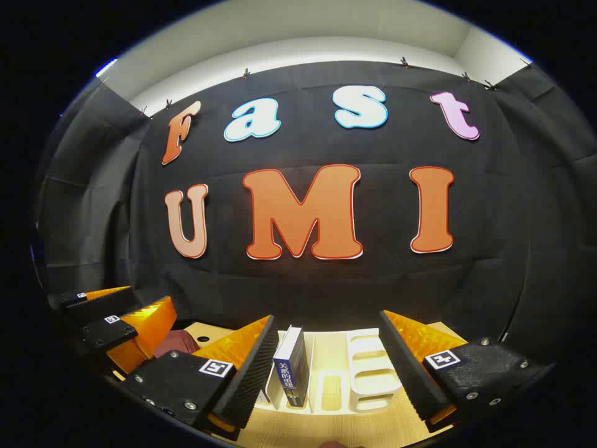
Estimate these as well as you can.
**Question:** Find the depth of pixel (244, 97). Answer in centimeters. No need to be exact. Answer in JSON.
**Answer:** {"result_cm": 62}

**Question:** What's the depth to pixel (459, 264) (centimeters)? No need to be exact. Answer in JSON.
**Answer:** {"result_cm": 47}

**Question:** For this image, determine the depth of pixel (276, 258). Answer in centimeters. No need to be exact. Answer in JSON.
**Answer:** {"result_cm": 58}

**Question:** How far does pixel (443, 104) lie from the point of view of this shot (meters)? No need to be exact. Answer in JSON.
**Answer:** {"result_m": 0.45}

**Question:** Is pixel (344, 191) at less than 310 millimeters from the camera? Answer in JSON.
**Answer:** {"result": false}

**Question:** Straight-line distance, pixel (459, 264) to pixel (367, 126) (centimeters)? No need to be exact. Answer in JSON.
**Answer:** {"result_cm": 58}

